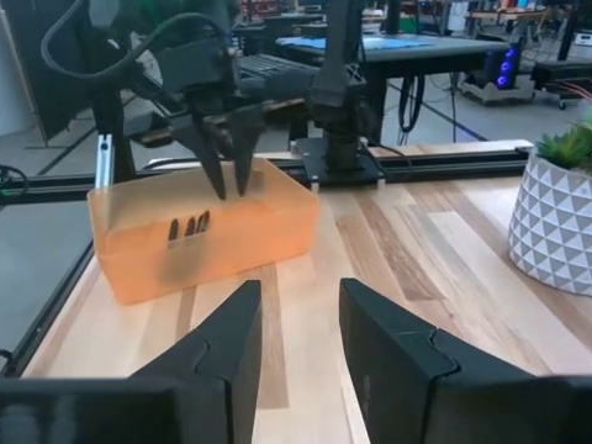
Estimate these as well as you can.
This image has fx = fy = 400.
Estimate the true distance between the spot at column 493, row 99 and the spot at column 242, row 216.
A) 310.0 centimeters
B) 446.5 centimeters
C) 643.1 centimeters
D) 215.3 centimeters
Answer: B)
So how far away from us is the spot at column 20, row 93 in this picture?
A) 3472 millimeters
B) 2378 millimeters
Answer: A)
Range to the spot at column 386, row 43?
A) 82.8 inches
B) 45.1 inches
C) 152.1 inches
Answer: B)
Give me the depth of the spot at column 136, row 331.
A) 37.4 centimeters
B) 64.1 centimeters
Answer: A)
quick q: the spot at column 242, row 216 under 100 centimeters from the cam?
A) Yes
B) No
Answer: A)
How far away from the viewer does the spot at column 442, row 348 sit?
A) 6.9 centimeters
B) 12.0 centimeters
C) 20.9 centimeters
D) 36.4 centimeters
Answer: A)
